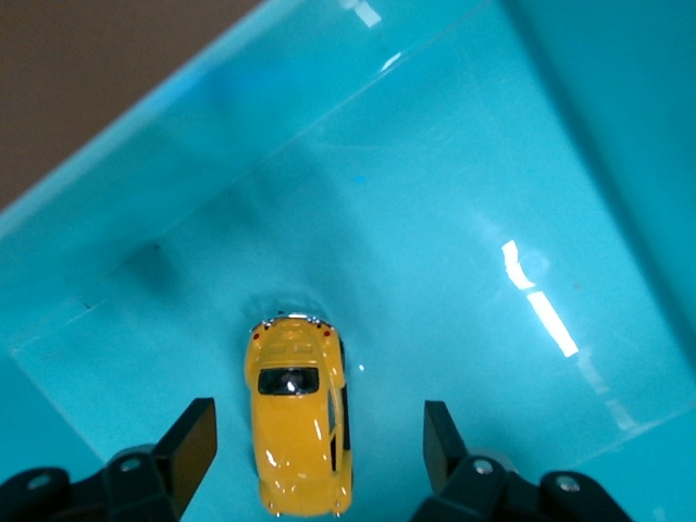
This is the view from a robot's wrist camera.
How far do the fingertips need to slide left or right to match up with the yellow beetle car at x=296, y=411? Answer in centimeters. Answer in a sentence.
The TCP must translate sideways to align with the yellow beetle car at x=296, y=411, by 1.3 cm left.
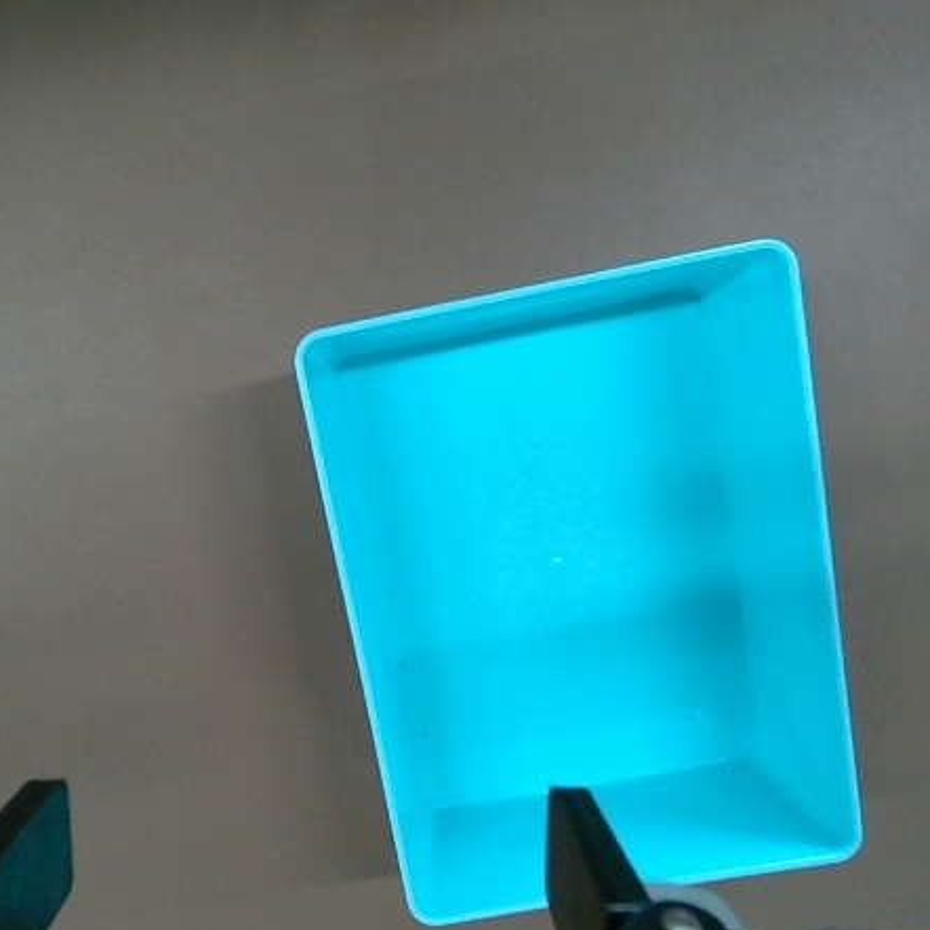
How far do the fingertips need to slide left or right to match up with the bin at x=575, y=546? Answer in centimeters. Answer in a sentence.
The TCP must translate sideways to align with the bin at x=575, y=546, by 14.1 cm right.
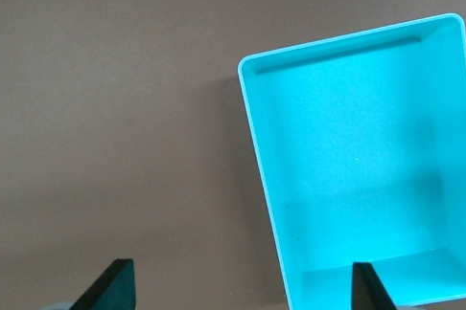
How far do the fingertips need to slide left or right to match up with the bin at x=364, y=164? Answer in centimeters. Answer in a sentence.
The TCP must translate sideways to align with the bin at x=364, y=164, by 14.3 cm right.
